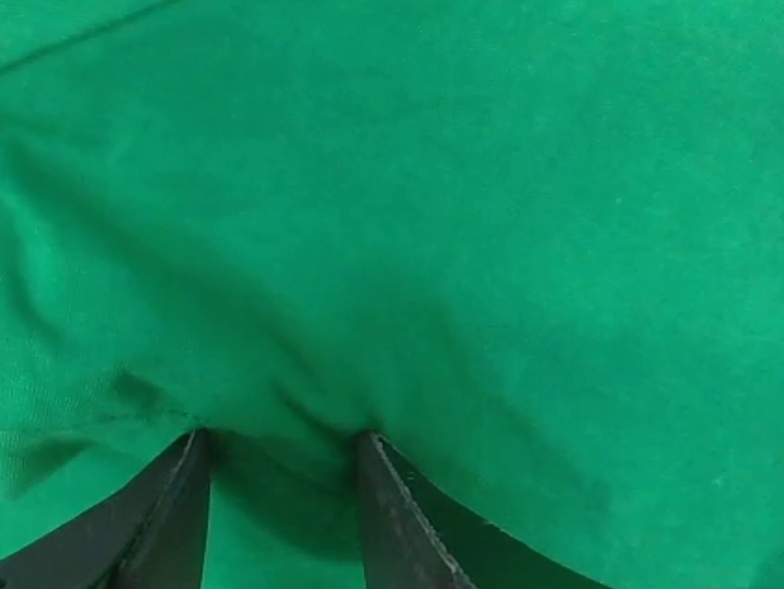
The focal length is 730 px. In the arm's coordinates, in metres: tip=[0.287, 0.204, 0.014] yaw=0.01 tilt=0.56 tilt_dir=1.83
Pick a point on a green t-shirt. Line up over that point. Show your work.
Green t-shirt: pixel (56, 190)
Where the gripper would land: (281, 452)
Offset right in the image: about -0.038 m
Offset up in the image: about 0.052 m
Image right, in the arm's axes = (cos(yaw), sin(yaw)) = (cos(0.01), sin(0.01)) = (1.000, 0.010)
Image up, in the arm's axes = (-sin(yaw), cos(yaw)) = (-0.010, 1.000)
Move = offset right * image right + offset up * image up = -0.038 * (1.000, 0.010) + 0.052 * (-0.010, 1.000) = (-0.039, 0.052) m
New position = tip + move = (0.287, 0.204) + (-0.039, 0.052) = (0.248, 0.256) m
Length of the move = sqrt((-0.039)^2 + 0.052^2) = 0.065 m
Lined up to begin with (within 0.02 m)? 0.065 >= 0.02, so no
